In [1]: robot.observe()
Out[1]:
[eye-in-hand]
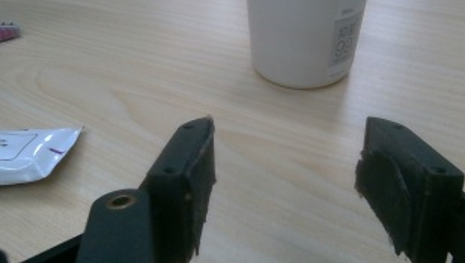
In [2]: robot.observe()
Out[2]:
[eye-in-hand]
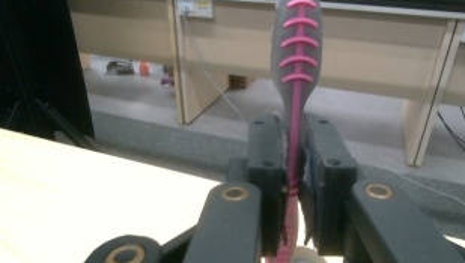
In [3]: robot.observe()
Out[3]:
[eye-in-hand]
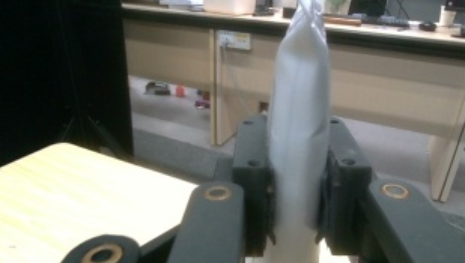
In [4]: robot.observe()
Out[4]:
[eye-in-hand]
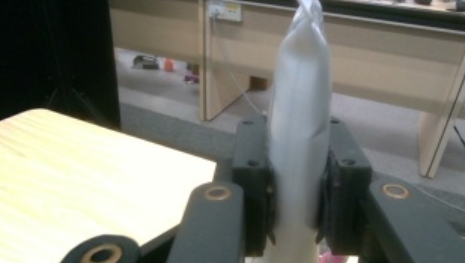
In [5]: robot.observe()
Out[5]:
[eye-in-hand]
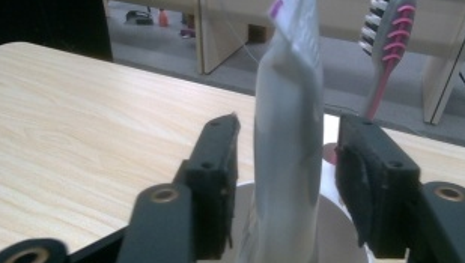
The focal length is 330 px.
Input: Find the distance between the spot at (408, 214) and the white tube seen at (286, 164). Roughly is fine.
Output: I get 3 centimetres.
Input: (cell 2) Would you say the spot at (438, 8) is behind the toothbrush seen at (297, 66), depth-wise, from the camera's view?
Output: Yes
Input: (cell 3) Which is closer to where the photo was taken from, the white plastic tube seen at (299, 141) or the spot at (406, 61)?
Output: Closer: the white plastic tube seen at (299, 141)
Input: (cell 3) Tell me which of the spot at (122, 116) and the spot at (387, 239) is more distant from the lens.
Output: The spot at (122, 116) is the more distant one.
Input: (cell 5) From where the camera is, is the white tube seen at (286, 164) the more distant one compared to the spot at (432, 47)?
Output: No
